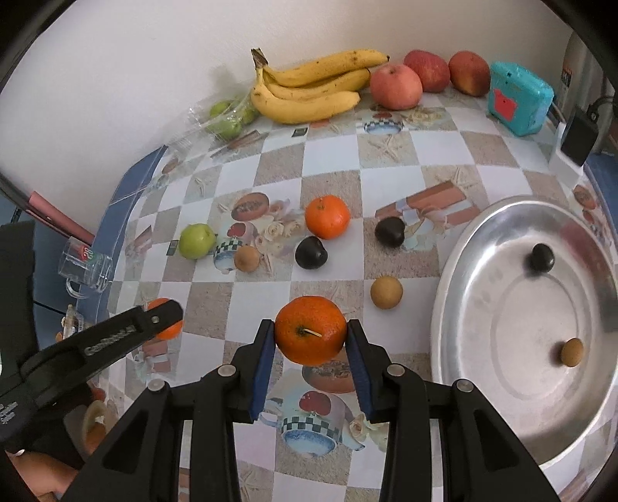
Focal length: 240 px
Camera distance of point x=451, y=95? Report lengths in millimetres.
around 246 mm
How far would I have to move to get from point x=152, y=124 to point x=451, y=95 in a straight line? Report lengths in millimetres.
around 659 mm
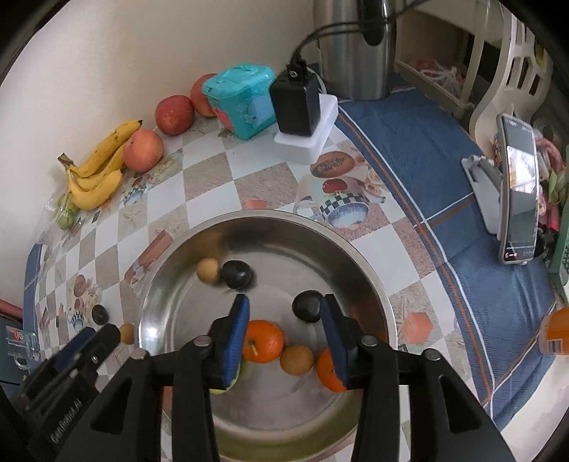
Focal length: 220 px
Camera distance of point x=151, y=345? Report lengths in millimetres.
around 175 mm
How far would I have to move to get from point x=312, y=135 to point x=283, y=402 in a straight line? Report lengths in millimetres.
around 270 mm
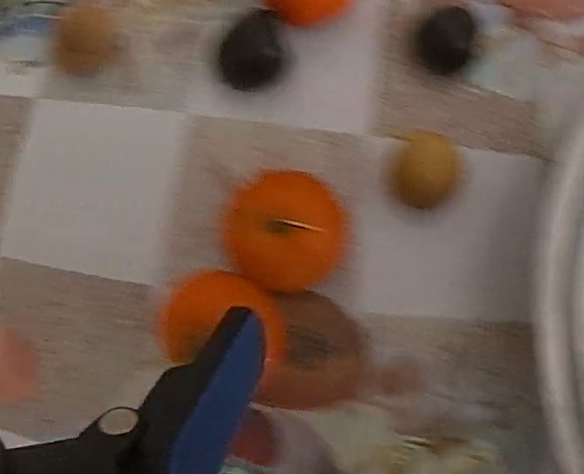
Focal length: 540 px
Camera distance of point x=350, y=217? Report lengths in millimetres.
around 181 mm
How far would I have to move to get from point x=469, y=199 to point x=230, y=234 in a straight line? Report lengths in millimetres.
around 85 mm
